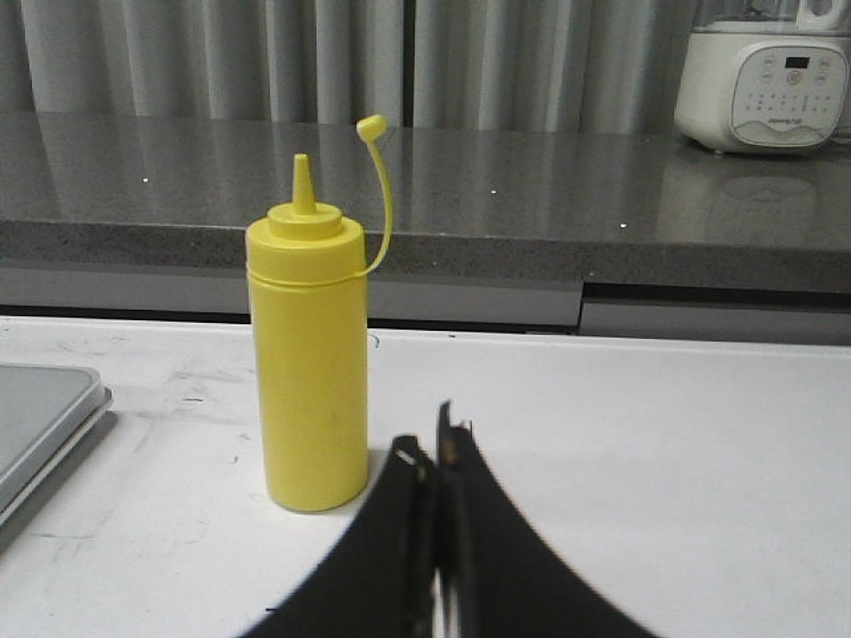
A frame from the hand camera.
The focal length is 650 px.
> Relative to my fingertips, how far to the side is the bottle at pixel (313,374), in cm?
6.1 cm left.
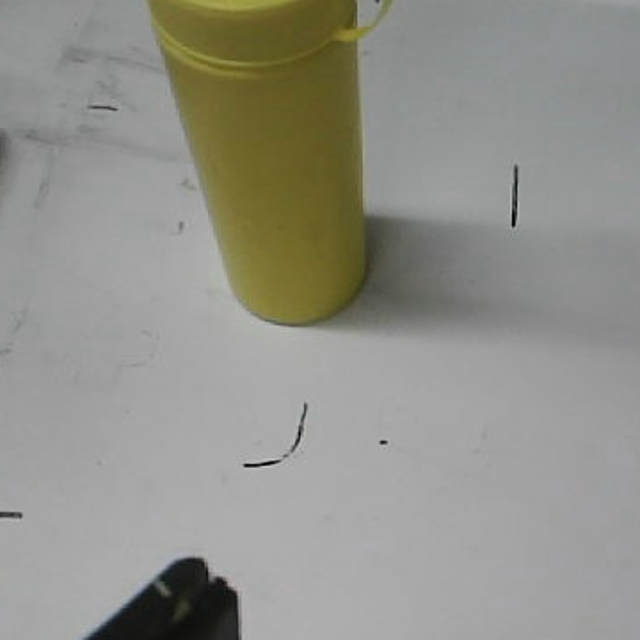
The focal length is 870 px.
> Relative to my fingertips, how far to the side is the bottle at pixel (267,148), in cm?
5.7 cm left.
